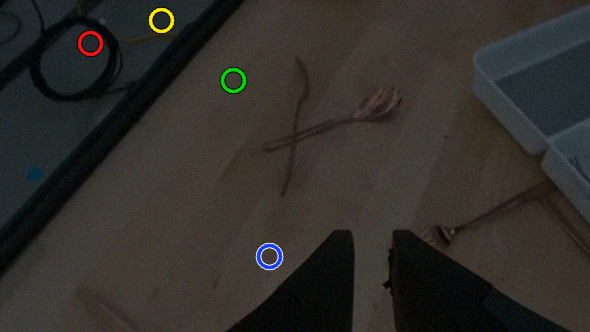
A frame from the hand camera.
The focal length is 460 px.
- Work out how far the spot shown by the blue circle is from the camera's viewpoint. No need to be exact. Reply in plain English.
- Its depth is about 410 millimeters.
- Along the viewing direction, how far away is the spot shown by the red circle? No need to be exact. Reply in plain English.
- Its depth is about 1749 millimeters.
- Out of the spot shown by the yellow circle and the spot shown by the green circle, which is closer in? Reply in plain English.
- The spot shown by the green circle, by the look of it.
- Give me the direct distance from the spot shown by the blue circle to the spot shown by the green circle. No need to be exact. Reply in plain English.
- approx 216 millimeters
